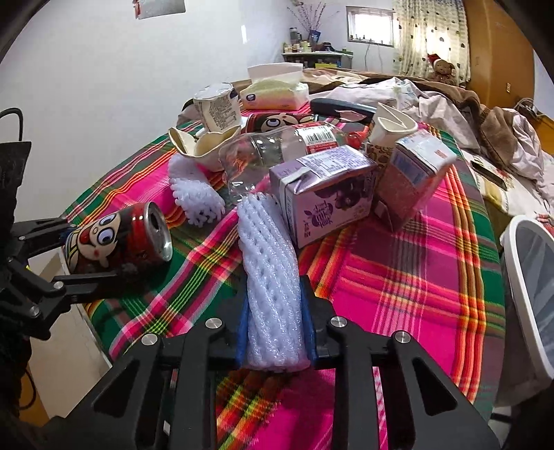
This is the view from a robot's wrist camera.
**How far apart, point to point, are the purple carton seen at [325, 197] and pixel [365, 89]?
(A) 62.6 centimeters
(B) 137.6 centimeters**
A

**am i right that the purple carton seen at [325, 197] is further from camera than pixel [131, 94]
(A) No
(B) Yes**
A

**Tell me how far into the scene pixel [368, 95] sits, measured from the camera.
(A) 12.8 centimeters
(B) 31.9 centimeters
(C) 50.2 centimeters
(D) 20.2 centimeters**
C

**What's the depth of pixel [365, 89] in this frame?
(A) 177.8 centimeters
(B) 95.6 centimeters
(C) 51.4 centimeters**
C

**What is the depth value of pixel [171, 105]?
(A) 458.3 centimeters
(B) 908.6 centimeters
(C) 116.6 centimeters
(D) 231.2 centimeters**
C

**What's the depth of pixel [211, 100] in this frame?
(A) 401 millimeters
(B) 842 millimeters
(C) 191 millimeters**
C

